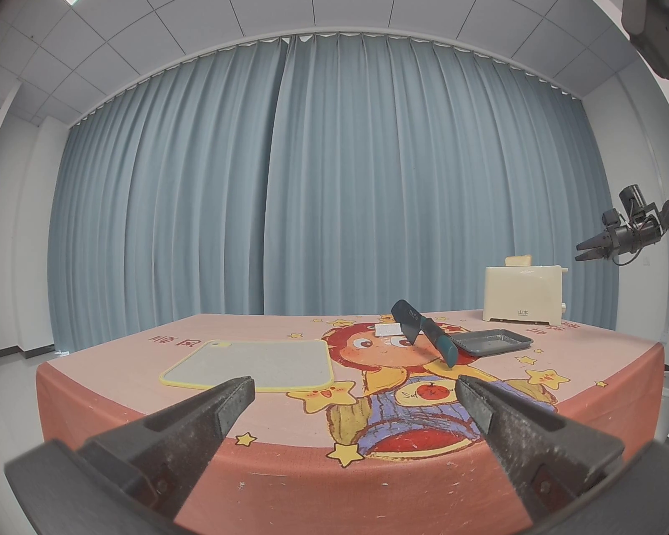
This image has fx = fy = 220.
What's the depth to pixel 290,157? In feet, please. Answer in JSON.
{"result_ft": 4.0}
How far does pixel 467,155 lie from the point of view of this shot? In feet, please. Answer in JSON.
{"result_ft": 3.9}
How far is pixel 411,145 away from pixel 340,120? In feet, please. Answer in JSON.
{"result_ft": 1.6}
